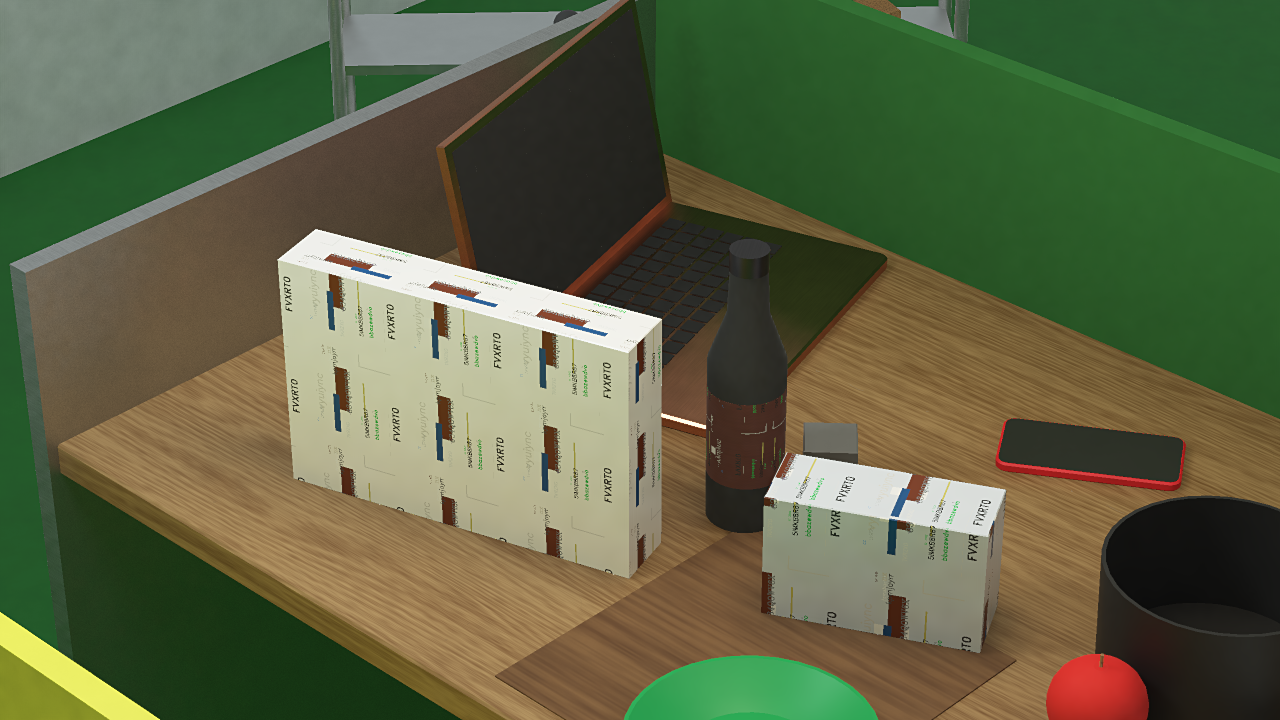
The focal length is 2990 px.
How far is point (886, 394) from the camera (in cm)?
245.0
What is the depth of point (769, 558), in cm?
216.2
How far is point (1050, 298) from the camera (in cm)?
254.1
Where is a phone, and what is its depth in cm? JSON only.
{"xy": [1091, 454], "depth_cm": 235.8}
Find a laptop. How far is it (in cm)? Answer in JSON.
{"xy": [615, 219], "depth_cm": 262.2}
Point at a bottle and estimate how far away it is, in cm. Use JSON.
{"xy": [745, 396], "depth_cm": 221.4}
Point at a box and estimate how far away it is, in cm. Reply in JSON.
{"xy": [882, 551], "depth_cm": 212.8}
